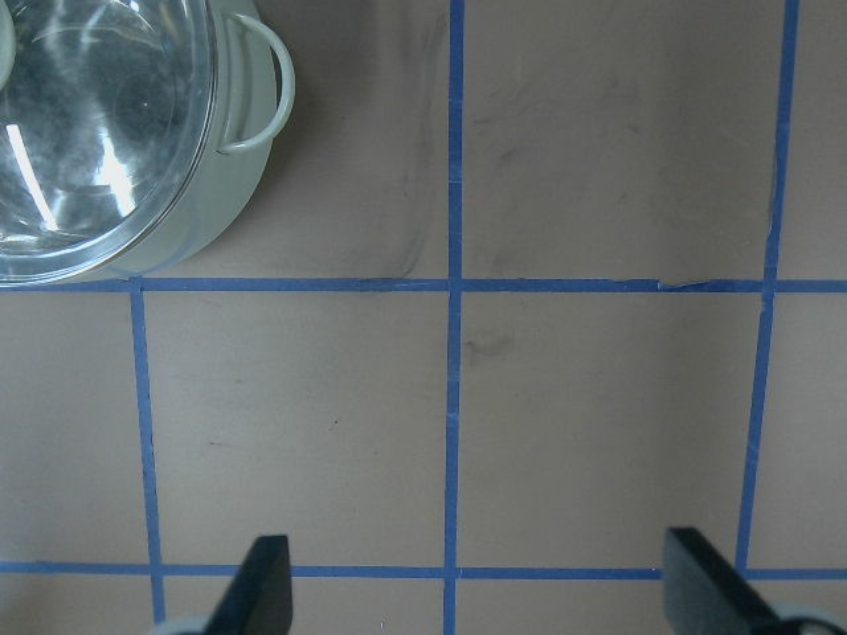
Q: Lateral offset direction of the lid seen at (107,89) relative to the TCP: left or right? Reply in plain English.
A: Measured against the claw, the lid seen at (107,89) lies left.
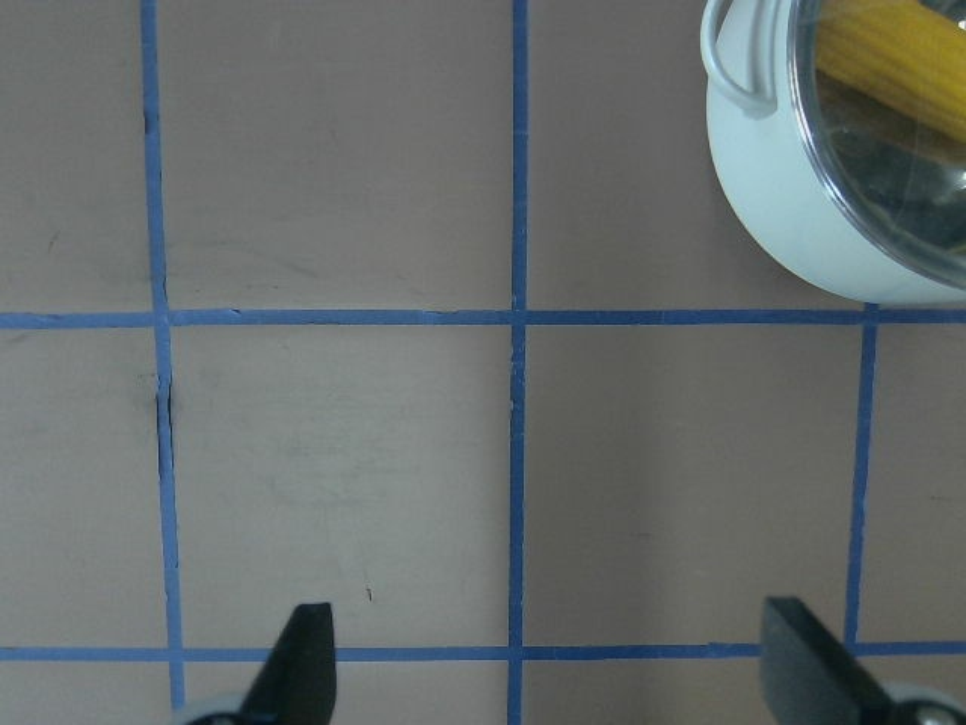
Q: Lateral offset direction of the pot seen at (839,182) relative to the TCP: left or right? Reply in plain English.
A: Measured against the claw, the pot seen at (839,182) lies right.
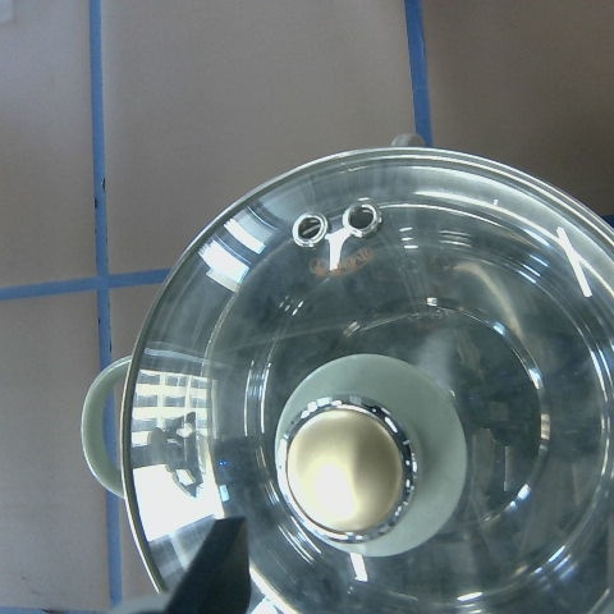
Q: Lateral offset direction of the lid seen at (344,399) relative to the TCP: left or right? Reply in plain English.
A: Measured against the claw, the lid seen at (344,399) lies left.
